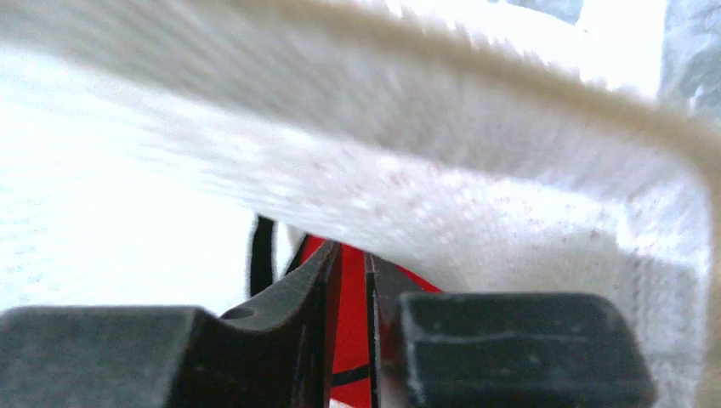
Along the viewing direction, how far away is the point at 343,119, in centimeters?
17.6 cm

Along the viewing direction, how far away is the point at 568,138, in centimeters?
17.0 cm

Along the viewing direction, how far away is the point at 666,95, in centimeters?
15.7 cm

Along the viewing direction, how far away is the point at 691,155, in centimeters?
15.7 cm

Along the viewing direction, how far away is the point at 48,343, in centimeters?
3.2 cm

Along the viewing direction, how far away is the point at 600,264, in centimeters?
17.6 cm

